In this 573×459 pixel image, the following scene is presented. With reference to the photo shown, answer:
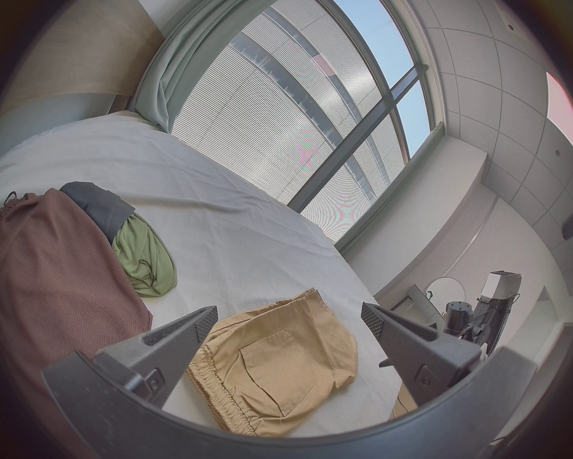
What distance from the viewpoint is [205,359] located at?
137mm

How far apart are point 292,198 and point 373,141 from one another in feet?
3.722

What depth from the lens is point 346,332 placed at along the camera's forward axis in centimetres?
42.3

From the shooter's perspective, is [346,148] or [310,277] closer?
[310,277]

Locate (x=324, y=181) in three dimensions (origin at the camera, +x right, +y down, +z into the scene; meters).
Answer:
(0.381, -0.476, 1.471)

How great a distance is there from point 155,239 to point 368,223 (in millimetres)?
2294

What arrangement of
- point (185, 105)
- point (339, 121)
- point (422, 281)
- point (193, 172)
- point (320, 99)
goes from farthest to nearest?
point (422, 281), point (339, 121), point (320, 99), point (185, 105), point (193, 172)

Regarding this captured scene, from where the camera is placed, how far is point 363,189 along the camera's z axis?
1767 millimetres

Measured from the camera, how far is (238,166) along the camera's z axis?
1136 millimetres

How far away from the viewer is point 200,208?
43.3cm

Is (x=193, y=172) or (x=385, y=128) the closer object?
(x=193, y=172)

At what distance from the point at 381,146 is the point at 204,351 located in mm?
2155

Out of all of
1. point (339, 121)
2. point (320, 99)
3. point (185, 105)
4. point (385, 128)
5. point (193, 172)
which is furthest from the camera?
point (385, 128)

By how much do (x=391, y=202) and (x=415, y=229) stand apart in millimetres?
502

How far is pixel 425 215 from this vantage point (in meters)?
1.594

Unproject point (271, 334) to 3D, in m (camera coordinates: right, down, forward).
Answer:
(-0.027, 0.194, 0.253)

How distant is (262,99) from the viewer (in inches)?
34.76

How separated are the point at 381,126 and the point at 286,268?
6.167ft

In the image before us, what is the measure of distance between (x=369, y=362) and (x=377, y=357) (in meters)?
0.099

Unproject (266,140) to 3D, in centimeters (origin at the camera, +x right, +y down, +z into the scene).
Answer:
(-15.3, -69.5, 109.8)

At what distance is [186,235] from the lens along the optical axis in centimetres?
32.3

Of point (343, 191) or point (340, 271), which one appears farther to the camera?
point (343, 191)

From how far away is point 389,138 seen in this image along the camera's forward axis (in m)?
1.510
